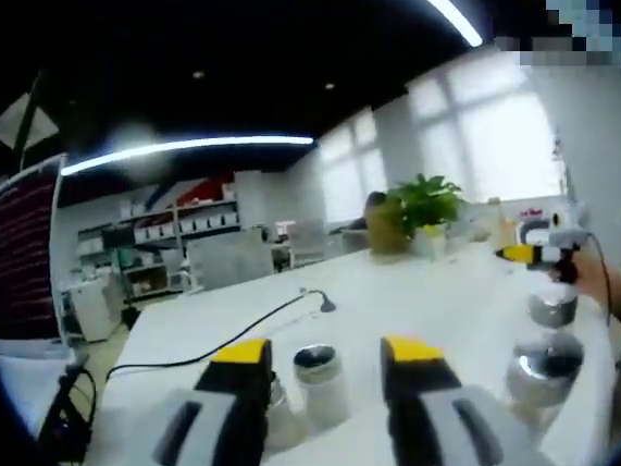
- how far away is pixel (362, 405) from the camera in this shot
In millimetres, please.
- around 200 mm
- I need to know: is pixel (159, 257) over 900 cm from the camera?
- no
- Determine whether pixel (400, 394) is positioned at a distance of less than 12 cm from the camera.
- yes
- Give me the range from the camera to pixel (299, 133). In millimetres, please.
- around 4123 mm
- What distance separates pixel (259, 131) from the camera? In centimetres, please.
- around 367.3 cm
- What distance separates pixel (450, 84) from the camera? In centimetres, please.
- around 187.3 cm
